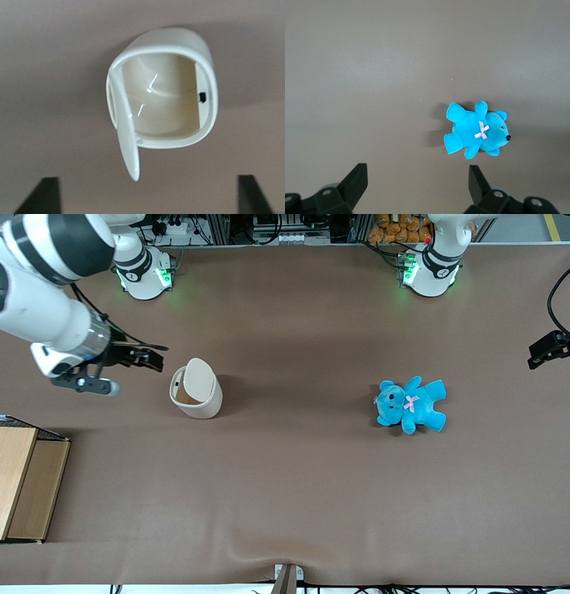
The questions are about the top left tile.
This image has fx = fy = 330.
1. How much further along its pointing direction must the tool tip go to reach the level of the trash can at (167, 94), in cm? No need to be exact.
roughly 34 cm
